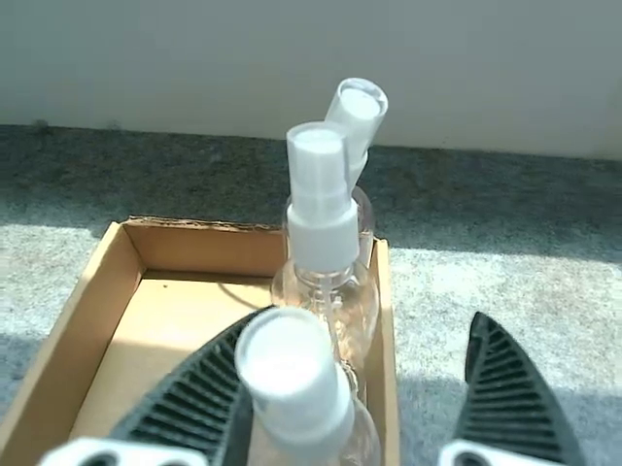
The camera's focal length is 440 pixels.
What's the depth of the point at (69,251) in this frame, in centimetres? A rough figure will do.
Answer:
28 cm
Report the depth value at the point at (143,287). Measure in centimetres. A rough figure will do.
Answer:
26 cm
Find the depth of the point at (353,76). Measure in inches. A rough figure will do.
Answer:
13 in
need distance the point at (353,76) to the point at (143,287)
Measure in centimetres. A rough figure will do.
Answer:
21 cm
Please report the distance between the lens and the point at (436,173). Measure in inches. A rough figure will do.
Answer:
13 in
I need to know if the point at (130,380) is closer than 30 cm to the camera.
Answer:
Yes
